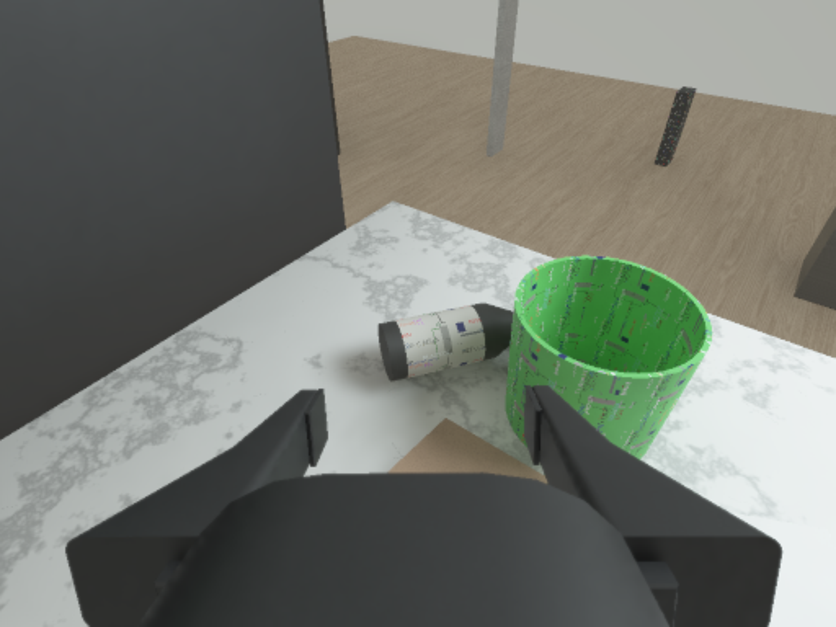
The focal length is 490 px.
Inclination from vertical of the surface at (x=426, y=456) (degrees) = 80
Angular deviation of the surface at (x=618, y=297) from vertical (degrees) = 2
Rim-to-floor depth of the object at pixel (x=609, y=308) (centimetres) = 11.5
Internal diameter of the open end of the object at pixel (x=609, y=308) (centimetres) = 13.2
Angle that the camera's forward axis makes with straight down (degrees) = 50
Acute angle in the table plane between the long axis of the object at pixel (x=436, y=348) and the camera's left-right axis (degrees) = 17
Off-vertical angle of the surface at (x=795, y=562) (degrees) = 90
